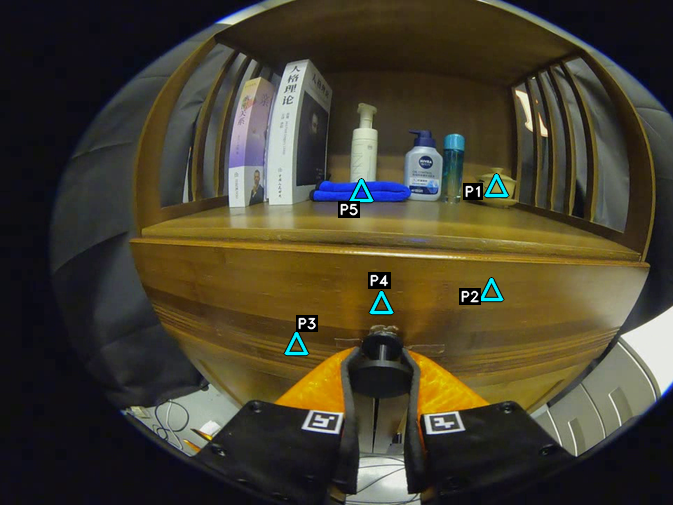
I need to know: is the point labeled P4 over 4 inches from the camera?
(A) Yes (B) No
(A) Yes
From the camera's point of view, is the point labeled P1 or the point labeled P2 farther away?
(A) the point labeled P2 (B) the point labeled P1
(B) the point labeled P1
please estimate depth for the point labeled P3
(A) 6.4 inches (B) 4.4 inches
(A) 6.4 inches
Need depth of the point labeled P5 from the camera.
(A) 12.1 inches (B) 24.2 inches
(A) 12.1 inches
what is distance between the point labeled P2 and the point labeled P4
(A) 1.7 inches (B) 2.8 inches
(B) 2.8 inches
